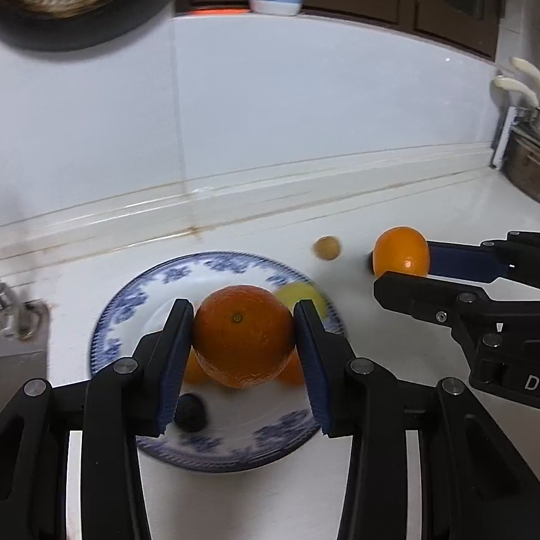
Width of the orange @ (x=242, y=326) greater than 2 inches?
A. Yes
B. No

B. No

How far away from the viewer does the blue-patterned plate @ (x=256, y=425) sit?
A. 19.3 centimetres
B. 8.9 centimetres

A. 19.3 centimetres

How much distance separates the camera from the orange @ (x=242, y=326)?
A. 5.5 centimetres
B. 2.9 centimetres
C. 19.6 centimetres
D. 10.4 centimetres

D. 10.4 centimetres

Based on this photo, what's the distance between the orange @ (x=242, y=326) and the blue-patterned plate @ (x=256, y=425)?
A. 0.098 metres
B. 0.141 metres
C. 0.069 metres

B. 0.141 metres

